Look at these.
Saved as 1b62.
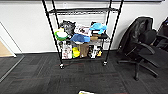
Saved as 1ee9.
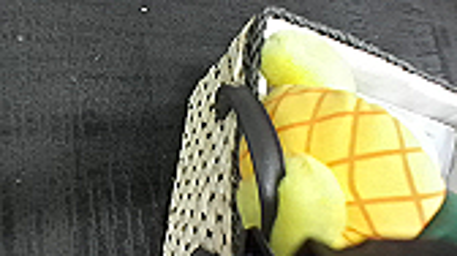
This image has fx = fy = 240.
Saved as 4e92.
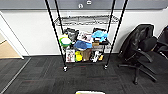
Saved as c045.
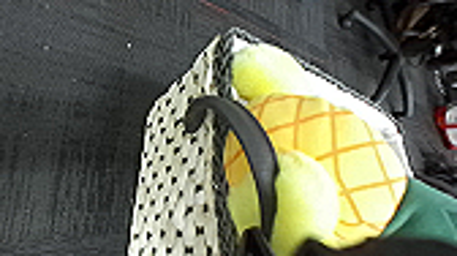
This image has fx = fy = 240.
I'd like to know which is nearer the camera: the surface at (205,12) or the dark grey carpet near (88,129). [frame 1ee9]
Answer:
The dark grey carpet near (88,129) is nearer.
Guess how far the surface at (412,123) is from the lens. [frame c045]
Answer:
161.5 cm from the camera.
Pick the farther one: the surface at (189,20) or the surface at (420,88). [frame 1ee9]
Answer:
The surface at (189,20) is further.
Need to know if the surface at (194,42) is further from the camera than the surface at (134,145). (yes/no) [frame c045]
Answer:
Yes
